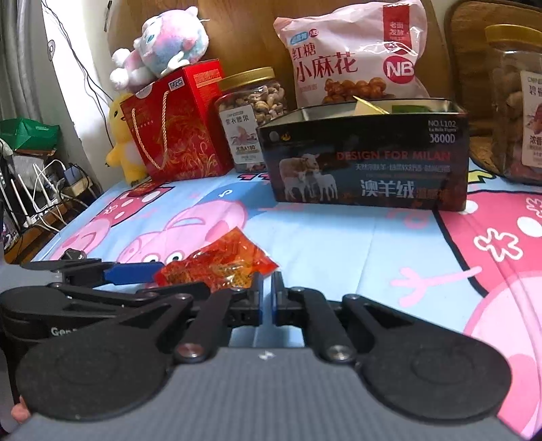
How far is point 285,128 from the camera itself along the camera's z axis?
8.86 inches

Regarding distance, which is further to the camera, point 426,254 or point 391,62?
point 391,62

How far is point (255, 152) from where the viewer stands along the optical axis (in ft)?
1.20

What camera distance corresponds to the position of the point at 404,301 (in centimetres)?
12.7

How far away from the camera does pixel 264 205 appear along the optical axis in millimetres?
281

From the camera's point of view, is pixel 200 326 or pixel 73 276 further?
pixel 73 276

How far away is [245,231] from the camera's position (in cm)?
24.4

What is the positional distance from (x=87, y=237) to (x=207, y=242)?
0.28 m

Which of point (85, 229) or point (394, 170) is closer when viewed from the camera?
point (394, 170)

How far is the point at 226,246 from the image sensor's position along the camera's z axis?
0.21m

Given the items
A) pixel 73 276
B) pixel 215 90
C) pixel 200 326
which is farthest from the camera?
pixel 215 90

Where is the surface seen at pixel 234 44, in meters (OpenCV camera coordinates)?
(-0.059, -0.330, 0.395)

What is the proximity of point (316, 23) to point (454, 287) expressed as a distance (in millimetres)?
362

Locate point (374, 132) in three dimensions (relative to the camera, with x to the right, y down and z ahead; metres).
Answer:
(0.088, -0.070, 0.182)

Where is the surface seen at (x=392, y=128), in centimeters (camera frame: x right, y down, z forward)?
(10.0, -7.2, 17.2)

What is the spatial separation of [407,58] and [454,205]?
0.21 meters

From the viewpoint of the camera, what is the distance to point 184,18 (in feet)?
1.10

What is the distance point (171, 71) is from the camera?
33.6cm

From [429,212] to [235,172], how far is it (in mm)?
309

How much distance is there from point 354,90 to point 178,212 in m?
0.29

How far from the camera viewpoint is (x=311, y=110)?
32.1 centimetres

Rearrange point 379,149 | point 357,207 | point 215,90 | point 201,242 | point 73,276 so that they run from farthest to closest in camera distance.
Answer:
point 215,90
point 201,242
point 357,207
point 379,149
point 73,276

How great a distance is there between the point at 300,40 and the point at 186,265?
33.8 centimetres
